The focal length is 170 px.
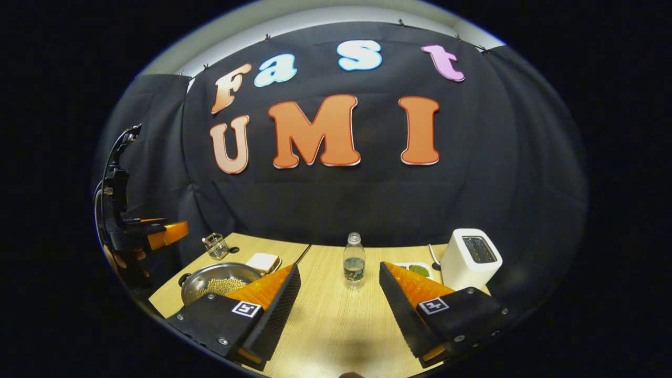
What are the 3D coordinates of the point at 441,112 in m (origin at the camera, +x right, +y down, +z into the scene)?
(0.394, -0.346, 0.475)

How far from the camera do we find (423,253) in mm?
569

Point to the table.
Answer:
[336, 320]

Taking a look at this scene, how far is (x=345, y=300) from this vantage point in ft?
1.306

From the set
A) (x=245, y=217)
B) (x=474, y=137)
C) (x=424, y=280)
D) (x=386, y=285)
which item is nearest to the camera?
(x=424, y=280)

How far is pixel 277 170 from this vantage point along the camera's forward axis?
65.9 centimetres

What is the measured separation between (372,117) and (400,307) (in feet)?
1.947

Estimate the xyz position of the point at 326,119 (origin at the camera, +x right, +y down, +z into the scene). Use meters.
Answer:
(-0.039, -0.295, 0.548)

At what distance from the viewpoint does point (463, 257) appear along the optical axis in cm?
30.8

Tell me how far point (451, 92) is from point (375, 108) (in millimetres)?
349

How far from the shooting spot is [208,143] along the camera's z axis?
0.665 meters

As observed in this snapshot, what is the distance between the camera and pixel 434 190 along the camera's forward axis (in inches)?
23.80

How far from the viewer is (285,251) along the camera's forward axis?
65.6 cm

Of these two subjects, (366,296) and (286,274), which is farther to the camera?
(366,296)

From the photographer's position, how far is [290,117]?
56.2cm

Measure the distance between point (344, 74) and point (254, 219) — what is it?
85.7cm

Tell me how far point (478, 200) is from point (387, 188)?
1.500 feet

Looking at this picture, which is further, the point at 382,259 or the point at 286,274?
the point at 382,259
